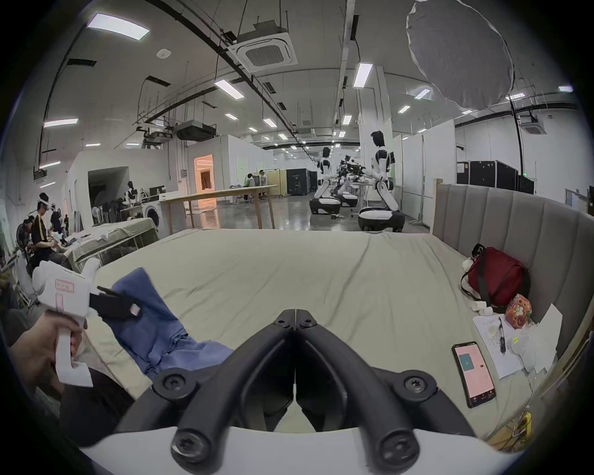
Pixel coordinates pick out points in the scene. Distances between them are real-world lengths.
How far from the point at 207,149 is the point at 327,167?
5.930 m

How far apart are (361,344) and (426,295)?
289mm

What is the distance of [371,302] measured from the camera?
0.440 meters

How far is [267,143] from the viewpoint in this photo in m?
7.850

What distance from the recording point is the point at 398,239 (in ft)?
3.023

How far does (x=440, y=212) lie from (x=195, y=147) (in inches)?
349.63

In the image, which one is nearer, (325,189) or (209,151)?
(325,189)

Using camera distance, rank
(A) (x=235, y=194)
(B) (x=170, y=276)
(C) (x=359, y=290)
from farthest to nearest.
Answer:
(A) (x=235, y=194) → (B) (x=170, y=276) → (C) (x=359, y=290)

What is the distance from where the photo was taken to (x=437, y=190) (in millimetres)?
873

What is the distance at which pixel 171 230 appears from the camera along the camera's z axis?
7.845ft

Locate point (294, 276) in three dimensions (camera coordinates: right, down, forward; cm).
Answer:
(-0.8, 13.7, 60.9)

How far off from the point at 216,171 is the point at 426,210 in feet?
24.804

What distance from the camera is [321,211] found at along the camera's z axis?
12.790ft

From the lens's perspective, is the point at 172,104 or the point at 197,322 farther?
the point at 172,104

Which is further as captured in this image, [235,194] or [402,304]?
[235,194]

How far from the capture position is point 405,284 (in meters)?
0.501

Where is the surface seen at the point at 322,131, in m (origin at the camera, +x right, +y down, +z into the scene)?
(1.253, -5.317, 7.716)

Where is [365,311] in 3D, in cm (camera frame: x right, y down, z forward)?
(17.7, 19.2, 40.9)

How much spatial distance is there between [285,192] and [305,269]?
306.64 inches

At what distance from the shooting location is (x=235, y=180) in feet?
23.320

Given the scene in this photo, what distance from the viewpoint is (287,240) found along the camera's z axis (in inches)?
39.40

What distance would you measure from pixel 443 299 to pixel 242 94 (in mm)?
5649

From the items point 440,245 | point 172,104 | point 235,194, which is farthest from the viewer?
point 172,104
